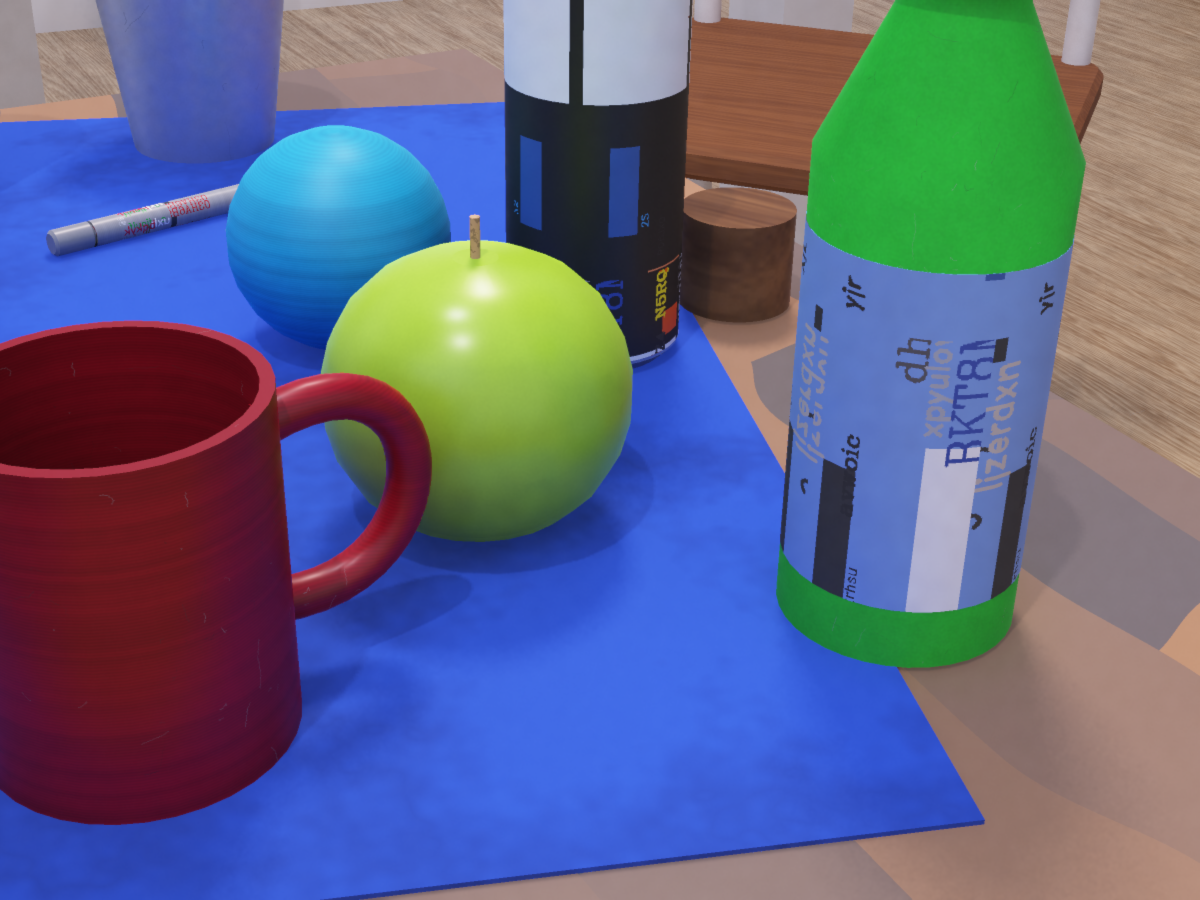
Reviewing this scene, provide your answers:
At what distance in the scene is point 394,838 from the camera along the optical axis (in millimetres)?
330

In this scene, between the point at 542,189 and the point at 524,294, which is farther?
the point at 542,189

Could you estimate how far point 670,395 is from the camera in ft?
1.633

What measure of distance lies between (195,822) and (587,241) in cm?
21.5

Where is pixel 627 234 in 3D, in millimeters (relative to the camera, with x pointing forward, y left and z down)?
(486, -8, -61)

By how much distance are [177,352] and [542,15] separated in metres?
0.162

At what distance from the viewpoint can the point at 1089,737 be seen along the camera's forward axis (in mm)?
363

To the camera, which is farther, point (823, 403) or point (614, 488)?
point (614, 488)

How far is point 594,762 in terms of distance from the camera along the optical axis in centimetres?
35.1

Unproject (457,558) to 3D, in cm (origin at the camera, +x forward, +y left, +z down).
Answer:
(41.8, 3.5, 2.7)

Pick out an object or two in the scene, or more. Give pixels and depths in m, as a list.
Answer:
- cylinder (737, 254): 0.532 m

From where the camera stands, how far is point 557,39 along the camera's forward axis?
0.459m

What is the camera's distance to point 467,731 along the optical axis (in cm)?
35.9

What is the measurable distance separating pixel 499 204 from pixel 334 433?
9.67 inches

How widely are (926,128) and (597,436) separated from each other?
0.365 feet

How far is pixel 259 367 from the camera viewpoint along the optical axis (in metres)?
0.333

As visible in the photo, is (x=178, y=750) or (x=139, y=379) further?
(x=139, y=379)

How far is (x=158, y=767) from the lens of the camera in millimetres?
327
